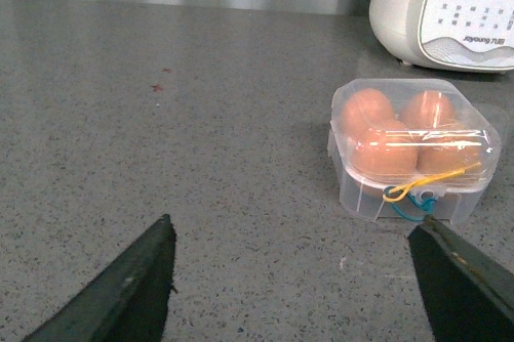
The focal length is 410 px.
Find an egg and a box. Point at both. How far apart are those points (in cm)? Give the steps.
Egg: pixel (384, 155), depth ≈ 25.8 cm
Box: pixel (400, 131), depth ≈ 26.0 cm
Gap in the image plane ≈ 1.9 cm
Depth gap = 26.0 - 25.8 = 0.2 cm
Straight-line distance = √(gap in the image plane² + depth gap²) = √(1.9² + 0.2²) = 1.9 cm
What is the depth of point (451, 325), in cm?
8.4
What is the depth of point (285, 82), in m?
0.468
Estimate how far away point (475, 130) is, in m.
0.256
